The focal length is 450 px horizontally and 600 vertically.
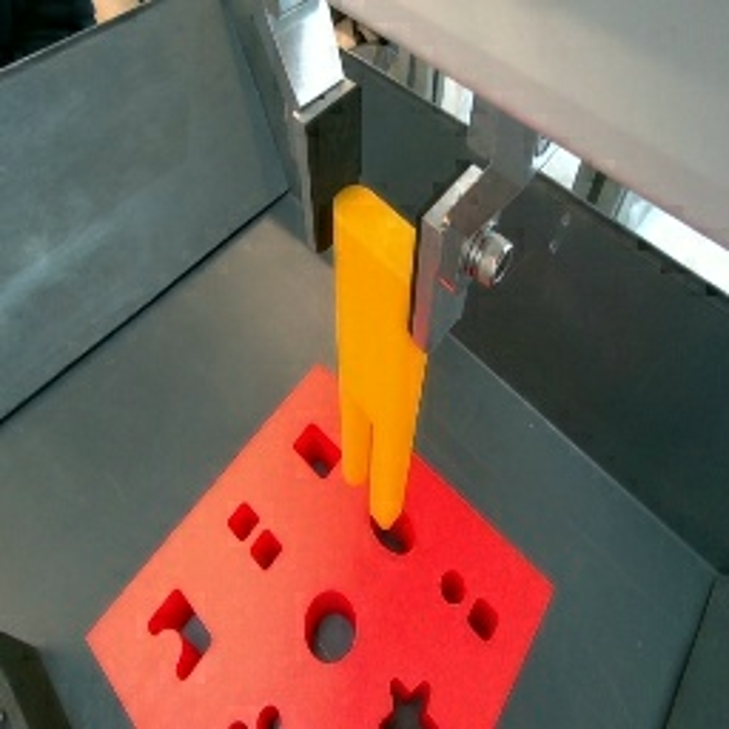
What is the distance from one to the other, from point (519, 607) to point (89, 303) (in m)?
0.46

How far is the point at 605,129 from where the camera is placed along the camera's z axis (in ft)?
0.21

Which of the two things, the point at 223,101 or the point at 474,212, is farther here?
the point at 223,101

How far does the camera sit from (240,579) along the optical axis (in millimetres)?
317

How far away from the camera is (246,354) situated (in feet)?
1.53

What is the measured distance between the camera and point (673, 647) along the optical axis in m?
0.34

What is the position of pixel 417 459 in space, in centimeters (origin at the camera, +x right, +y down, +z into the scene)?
(4.9, 5.8, 36.1)

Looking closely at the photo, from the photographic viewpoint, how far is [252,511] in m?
0.35

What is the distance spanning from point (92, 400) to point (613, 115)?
48.6 cm

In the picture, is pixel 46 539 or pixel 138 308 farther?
pixel 138 308

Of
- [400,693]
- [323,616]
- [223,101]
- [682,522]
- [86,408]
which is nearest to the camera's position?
[400,693]

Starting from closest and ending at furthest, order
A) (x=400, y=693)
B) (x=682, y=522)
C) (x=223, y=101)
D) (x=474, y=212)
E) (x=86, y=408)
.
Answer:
(x=474, y=212)
(x=400, y=693)
(x=682, y=522)
(x=86, y=408)
(x=223, y=101)

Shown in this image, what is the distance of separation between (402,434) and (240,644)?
0.19 metres

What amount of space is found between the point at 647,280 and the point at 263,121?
0.45 metres

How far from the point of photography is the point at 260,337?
477 mm

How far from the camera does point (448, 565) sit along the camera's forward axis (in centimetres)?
32.3

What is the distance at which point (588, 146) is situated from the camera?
2.69 inches

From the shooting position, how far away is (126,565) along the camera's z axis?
36.9 cm

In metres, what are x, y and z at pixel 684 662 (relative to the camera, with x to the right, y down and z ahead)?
(0.254, 0.173, 0.341)

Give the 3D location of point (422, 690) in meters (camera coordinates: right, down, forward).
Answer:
(0.045, 0.166, 0.299)

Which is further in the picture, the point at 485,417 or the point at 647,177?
the point at 485,417

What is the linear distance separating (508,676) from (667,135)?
0.30 meters

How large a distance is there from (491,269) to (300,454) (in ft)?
0.96
